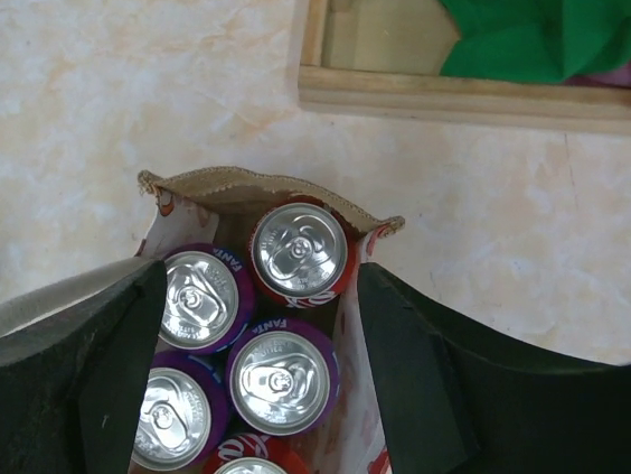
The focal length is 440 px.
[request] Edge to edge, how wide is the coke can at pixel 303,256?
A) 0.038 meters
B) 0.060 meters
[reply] B
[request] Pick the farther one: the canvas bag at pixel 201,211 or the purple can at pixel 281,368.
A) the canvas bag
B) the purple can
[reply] A
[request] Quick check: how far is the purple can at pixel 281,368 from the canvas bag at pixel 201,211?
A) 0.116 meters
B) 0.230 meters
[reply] A
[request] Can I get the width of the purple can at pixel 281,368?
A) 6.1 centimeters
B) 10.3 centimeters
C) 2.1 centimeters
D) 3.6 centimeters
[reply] A
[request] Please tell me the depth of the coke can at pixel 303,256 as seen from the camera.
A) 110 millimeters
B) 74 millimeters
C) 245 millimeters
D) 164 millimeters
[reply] C
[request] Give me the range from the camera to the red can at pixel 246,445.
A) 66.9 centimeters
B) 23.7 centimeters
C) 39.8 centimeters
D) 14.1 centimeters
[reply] B
